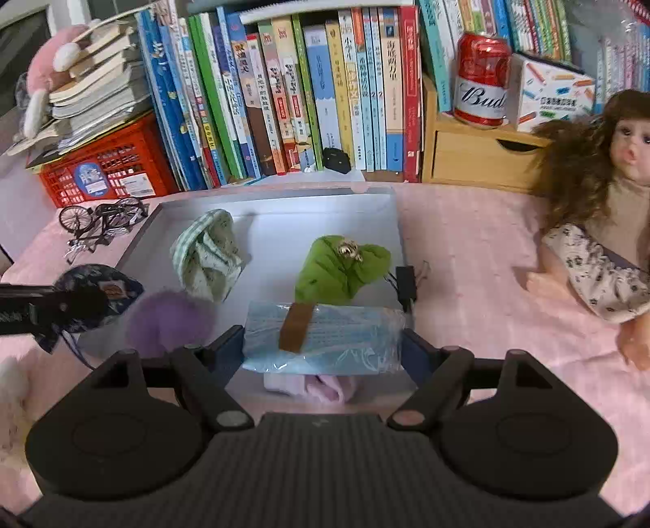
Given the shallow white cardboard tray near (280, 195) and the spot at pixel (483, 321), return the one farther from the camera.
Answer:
shallow white cardboard tray near (280, 195)
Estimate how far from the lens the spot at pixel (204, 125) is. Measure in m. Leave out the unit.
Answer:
0.369
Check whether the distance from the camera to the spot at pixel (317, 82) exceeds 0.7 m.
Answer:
nope
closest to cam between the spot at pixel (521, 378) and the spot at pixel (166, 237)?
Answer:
spot at pixel (521, 378)
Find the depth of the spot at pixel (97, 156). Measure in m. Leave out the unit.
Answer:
0.383
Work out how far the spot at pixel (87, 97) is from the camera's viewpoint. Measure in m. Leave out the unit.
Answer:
0.292
